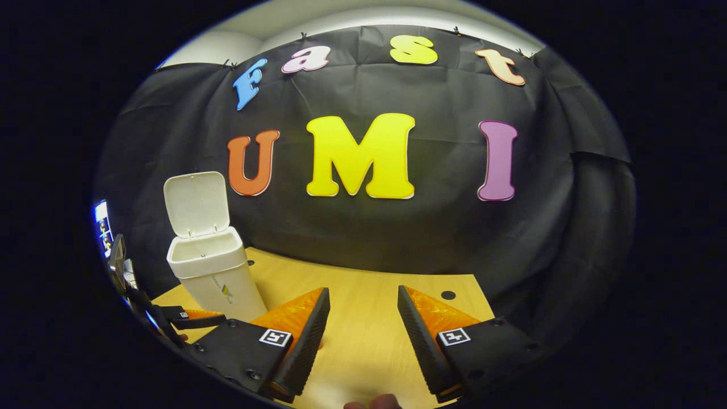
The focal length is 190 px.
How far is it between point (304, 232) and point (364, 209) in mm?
266

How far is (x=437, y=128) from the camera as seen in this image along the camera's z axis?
1.622 ft

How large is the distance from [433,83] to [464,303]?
2.912 ft

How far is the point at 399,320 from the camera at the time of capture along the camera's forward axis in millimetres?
454

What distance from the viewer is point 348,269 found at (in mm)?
738

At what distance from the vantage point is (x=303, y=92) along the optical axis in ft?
1.768

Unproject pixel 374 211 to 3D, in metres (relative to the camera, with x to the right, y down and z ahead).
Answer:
(0.029, 0.002, 0.605)

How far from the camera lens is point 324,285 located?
0.617 m

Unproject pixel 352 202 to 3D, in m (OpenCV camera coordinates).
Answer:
(-0.043, -0.033, 0.611)

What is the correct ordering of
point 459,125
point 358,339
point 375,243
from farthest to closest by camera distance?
point 375,243
point 459,125
point 358,339

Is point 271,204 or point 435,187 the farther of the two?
point 271,204

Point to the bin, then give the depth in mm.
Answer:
(218, 272), 281 mm

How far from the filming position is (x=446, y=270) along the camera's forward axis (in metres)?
0.667

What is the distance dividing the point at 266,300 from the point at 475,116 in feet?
3.297

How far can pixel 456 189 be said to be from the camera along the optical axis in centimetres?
53.2

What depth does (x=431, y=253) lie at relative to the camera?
63.9 cm

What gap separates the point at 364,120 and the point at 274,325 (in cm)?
61.8

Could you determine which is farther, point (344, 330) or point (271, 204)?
point (271, 204)
